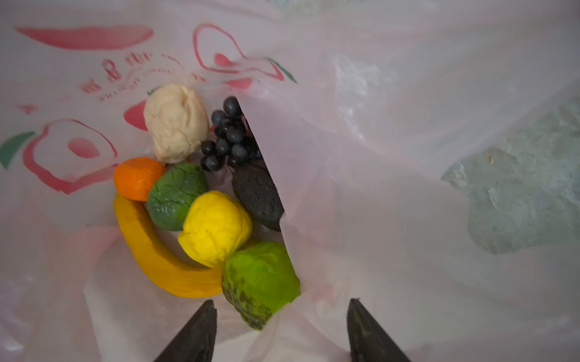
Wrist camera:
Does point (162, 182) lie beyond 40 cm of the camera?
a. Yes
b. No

b. No

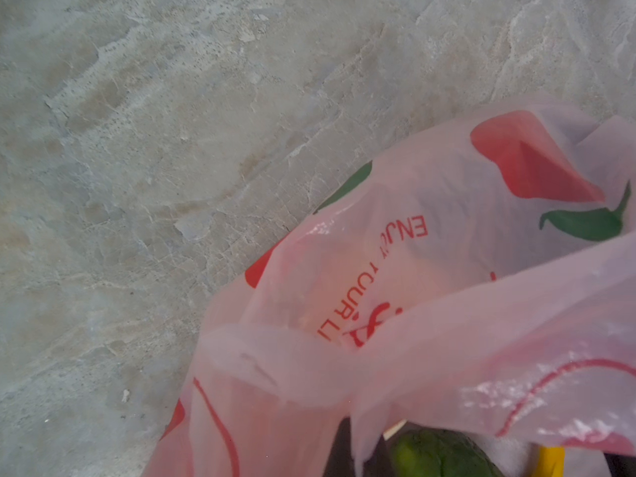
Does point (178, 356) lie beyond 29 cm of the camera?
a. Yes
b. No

b. No

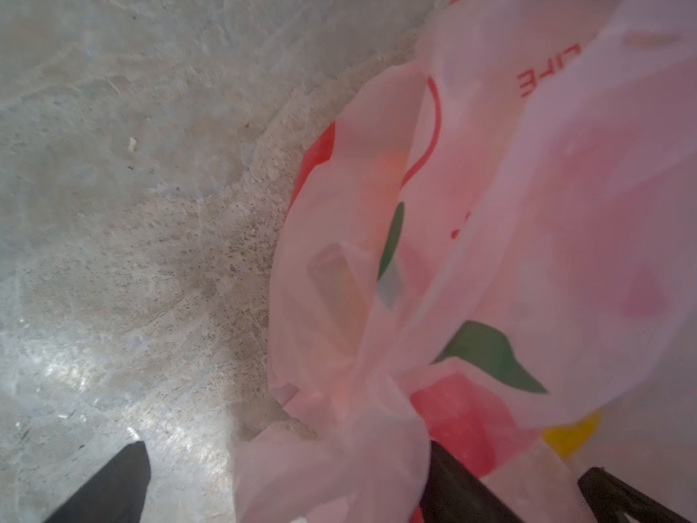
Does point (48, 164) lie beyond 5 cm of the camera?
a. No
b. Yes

b. Yes

